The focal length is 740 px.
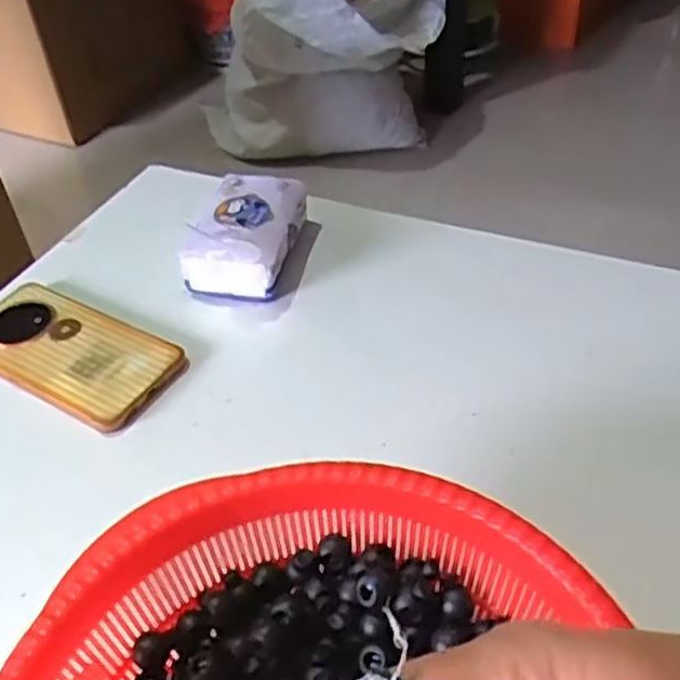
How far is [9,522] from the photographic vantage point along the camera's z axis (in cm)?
42.3

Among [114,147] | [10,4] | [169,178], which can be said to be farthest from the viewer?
[114,147]

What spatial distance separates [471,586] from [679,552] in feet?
0.91

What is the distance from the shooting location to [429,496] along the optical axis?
1.032 ft

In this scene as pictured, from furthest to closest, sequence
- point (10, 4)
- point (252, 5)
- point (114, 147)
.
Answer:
point (114, 147), point (10, 4), point (252, 5)

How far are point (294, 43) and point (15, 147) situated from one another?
2.673 feet

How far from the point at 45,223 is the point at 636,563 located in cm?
170.1

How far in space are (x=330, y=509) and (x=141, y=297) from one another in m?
0.40

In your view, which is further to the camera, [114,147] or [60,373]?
[114,147]

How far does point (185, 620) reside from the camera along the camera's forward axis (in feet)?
1.07

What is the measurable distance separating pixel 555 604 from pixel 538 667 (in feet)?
0.36

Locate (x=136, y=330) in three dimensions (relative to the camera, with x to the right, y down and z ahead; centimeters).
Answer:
(-14.2, -0.7, 51.0)

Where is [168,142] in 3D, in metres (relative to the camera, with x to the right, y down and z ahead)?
(-0.409, -0.471, 1.718)

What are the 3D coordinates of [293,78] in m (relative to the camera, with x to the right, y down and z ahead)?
(-0.092, -0.515, 1.418)

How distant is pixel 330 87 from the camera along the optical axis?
1440mm

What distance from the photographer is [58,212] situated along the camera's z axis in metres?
1.85

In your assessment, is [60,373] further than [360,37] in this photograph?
No

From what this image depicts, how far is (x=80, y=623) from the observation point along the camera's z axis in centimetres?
28.8

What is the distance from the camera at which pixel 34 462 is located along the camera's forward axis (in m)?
0.45

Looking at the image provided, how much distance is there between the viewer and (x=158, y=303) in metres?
0.67

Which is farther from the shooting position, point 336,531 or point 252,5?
point 252,5

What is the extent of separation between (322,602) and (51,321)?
0.31 metres

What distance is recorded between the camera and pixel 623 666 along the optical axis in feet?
0.60
